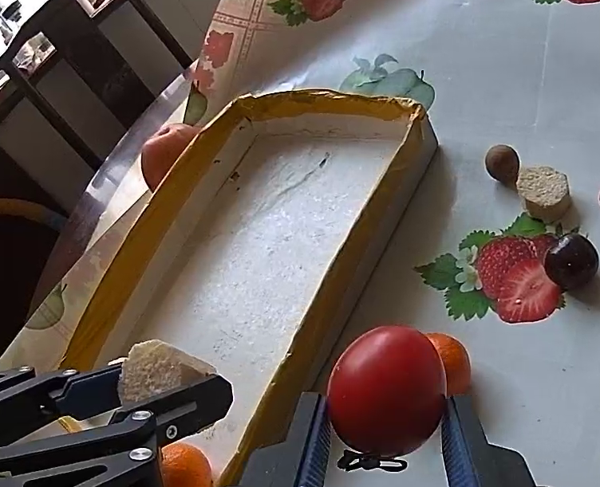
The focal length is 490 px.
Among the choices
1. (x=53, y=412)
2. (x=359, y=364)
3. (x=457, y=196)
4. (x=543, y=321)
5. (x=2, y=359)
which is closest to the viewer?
(x=359, y=364)

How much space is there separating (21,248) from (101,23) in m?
0.655

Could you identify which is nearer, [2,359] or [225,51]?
[2,359]

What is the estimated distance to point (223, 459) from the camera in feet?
0.865

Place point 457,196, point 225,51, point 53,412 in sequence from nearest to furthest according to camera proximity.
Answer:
point 53,412 → point 457,196 → point 225,51

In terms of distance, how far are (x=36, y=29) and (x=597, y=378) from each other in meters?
1.341

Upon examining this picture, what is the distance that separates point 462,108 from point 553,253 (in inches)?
5.93

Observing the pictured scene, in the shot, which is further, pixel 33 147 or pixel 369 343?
pixel 33 147

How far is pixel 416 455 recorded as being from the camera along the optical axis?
8.41 inches

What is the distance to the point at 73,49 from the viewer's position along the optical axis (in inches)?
44.06

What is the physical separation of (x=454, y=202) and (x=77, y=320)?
1.078 ft

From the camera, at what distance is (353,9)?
1.454 feet

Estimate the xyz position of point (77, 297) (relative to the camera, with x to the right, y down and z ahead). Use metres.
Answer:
(-0.203, 0.045, 0.411)

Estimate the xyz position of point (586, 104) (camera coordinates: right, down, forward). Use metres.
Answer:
(0.184, -0.096, 0.275)

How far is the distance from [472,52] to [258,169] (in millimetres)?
199

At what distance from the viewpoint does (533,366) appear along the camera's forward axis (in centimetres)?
21.0

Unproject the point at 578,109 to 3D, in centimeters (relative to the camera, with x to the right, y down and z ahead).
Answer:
(17.8, -9.2, 27.8)

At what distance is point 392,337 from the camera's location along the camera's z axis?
0.374 feet

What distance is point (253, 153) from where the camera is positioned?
0.430m

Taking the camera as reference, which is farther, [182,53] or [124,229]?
[182,53]

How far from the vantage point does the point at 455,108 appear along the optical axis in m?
0.334

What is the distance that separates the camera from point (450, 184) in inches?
12.00

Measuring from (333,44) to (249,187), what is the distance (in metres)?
0.162
